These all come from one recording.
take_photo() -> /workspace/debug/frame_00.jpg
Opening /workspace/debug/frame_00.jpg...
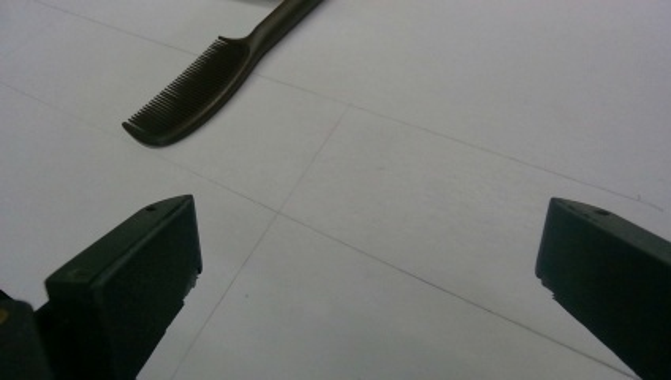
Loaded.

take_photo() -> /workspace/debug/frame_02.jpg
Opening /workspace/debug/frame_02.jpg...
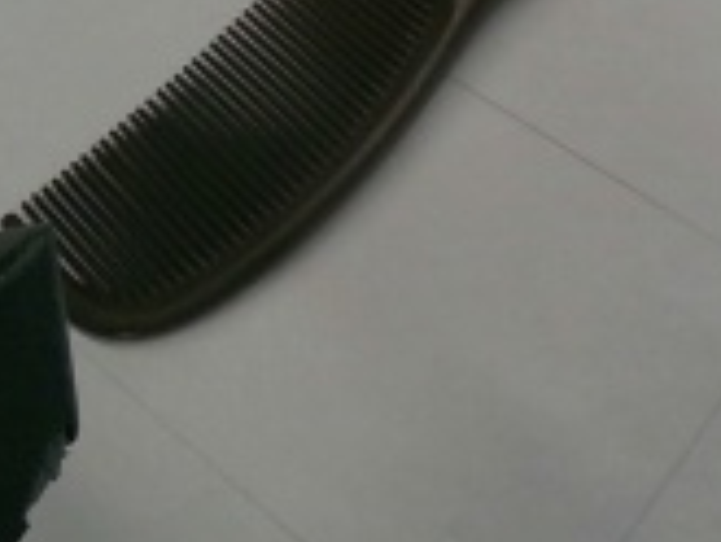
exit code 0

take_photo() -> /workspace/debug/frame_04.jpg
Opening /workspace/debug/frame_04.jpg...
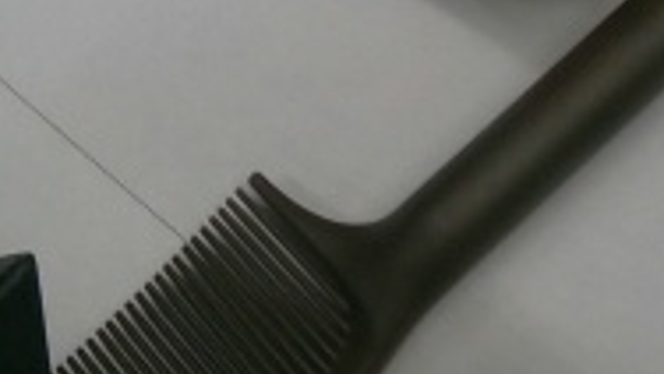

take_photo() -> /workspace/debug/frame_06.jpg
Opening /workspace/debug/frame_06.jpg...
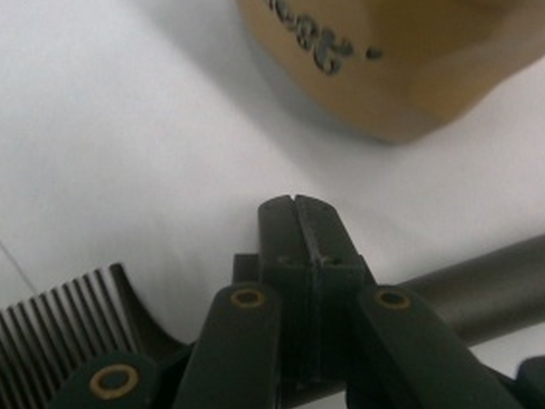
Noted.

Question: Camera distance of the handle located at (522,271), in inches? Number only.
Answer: 4.1

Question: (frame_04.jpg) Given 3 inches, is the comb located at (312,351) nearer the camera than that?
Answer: No

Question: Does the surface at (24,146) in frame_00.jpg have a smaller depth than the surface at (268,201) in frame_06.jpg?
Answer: No

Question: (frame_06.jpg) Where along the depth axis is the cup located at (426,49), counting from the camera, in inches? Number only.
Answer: 2.9

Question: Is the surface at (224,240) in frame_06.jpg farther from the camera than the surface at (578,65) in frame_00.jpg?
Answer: No

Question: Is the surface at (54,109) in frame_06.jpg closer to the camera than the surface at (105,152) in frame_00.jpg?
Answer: Yes

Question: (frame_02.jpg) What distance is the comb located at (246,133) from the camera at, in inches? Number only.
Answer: 8.1

